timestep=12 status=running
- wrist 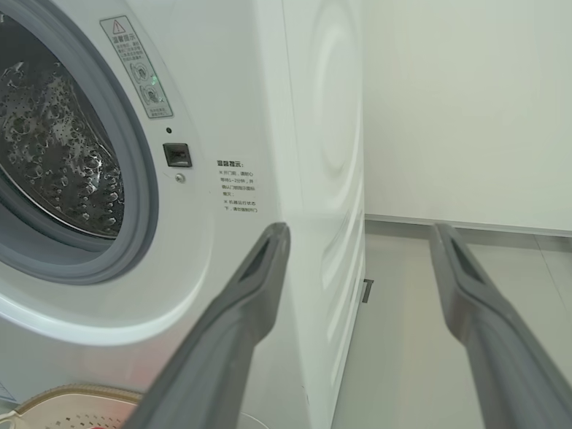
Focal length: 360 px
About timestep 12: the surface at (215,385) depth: 6.5 centimetres.
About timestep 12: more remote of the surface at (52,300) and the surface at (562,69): The surface at (562,69).
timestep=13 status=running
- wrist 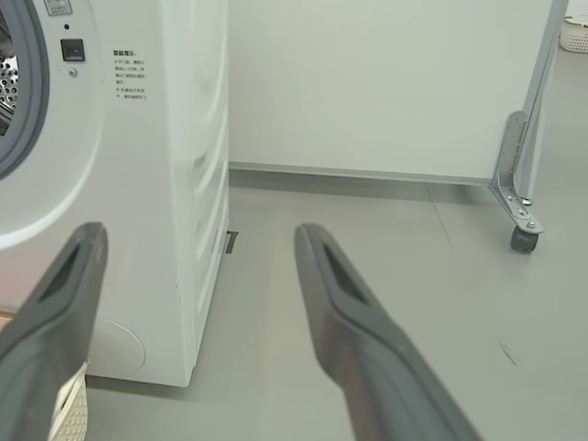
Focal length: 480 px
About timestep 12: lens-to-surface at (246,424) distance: 44.9 centimetres.
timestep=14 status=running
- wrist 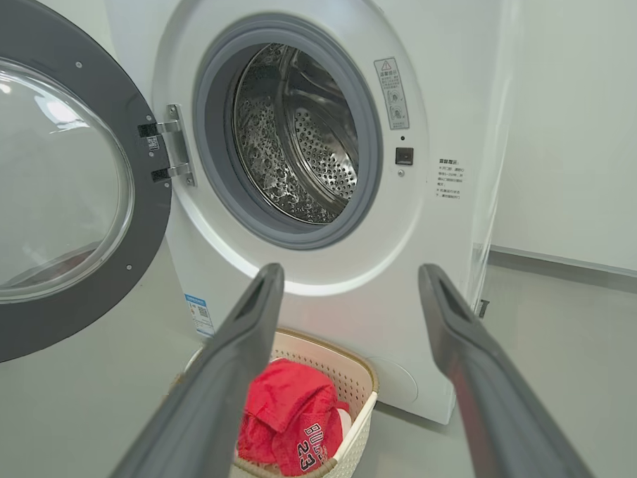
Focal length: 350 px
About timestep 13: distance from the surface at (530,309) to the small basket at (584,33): 229.6 centimetres.
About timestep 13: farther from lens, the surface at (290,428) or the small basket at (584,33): The small basket at (584,33).
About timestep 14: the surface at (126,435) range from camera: 59.1 centimetres.
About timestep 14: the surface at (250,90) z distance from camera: 58.6 centimetres.
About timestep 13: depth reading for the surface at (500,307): 87.6 centimetres.
